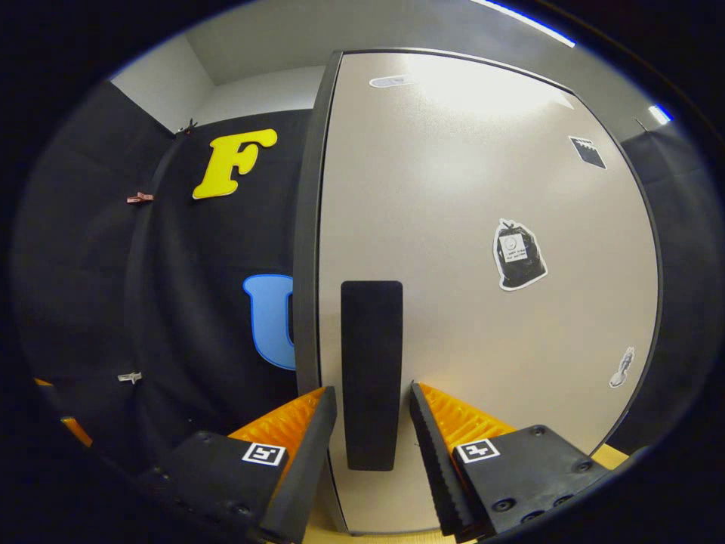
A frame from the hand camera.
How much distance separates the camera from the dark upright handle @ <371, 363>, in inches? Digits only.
4.9
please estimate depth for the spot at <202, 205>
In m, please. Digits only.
0.628
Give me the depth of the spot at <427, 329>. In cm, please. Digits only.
14.2
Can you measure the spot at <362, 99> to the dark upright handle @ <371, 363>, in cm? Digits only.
24.4
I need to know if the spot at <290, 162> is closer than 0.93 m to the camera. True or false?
True
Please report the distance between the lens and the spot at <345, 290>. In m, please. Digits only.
0.137
